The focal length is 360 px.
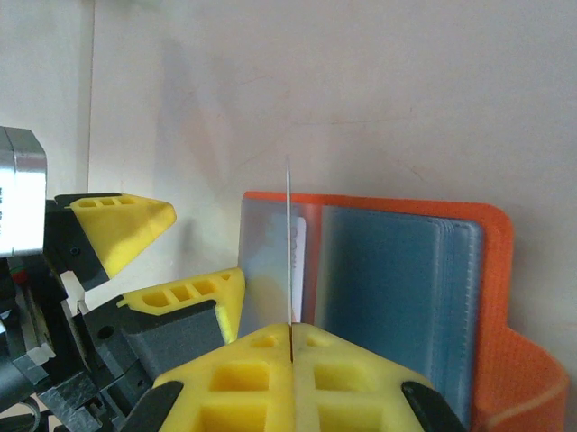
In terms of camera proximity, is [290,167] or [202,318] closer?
[202,318]

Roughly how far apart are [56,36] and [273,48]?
547mm

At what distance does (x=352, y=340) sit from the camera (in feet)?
0.443

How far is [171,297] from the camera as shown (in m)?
0.152

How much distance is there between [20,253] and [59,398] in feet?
0.197

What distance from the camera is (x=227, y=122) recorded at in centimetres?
22.3

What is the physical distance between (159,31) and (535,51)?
0.318 m

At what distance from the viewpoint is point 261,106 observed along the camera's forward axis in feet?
0.641

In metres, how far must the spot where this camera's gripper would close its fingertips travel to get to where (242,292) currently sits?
0.095

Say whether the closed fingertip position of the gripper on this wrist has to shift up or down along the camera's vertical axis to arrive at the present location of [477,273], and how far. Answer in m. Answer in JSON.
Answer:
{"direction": "up", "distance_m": 0.017}

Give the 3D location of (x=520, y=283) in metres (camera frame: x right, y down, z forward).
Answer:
(0.065, 0.019, 0.098)

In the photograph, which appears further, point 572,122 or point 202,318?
point 202,318

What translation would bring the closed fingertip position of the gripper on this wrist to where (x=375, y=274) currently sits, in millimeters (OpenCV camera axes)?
(30, -13, 33)

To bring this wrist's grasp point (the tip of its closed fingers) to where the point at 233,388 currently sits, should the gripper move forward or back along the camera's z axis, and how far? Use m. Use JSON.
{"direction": "back", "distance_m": 0.020}

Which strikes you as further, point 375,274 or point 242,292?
point 242,292

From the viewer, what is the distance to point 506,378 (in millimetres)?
97

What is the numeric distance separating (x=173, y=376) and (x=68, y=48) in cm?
67.0

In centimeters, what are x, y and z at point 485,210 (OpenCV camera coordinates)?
(5.8, -0.2, 10.3)

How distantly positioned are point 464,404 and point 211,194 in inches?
7.28

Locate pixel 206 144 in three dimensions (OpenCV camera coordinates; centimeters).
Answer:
(-5.6, -5.0, 24.7)

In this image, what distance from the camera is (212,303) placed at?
0.154 metres

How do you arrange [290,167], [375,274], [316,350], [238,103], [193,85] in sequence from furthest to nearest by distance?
[193,85]
[238,103]
[290,167]
[375,274]
[316,350]

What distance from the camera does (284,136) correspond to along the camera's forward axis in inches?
7.06

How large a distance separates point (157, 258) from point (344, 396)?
29.1 centimetres

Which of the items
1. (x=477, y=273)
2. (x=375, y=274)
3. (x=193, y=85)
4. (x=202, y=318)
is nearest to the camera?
(x=477, y=273)

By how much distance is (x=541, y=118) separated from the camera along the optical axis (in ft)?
0.309

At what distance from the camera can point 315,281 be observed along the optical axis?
153 mm
